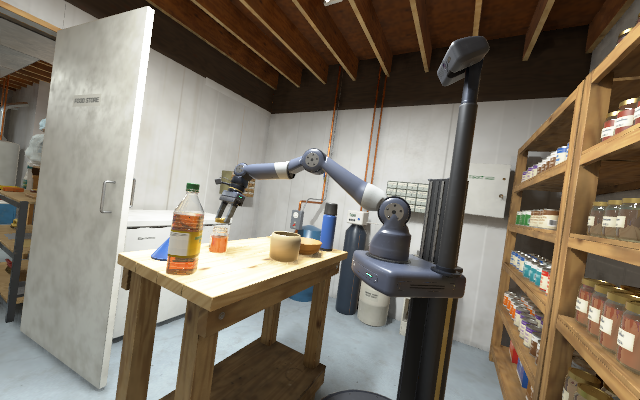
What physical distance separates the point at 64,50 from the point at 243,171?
5.395 feet

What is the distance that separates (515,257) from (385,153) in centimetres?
150.1

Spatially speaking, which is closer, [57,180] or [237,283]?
[237,283]

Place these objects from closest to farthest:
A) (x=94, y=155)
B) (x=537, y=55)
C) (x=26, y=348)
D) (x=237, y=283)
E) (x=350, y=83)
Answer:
(x=237, y=283)
(x=94, y=155)
(x=26, y=348)
(x=537, y=55)
(x=350, y=83)

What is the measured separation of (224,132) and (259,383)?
8.429 ft

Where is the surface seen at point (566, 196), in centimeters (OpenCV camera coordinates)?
(103.1, -1.5, 103.9)

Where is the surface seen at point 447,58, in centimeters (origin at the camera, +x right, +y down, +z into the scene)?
(40.4, -44.8, 78.7)

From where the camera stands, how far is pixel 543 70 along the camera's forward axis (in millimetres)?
2146

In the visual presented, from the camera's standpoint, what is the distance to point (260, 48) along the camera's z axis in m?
2.69

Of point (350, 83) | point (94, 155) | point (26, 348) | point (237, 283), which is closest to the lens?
point (237, 283)

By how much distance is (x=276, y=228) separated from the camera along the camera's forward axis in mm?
3435

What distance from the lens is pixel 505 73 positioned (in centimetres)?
227.6

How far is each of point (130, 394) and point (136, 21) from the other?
1.71 meters

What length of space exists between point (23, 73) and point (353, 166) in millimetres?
6094

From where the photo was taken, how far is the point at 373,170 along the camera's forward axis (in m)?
2.78

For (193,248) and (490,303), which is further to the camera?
(490,303)

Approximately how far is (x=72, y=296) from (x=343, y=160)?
254.6cm

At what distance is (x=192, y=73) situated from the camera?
253.2 cm

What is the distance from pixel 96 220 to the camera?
1377 millimetres

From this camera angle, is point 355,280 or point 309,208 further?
point 309,208

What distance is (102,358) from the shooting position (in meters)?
1.30

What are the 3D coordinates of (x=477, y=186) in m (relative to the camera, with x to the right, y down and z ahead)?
(1.396, -0.120, 2.202)

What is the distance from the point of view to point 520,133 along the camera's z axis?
2198 millimetres
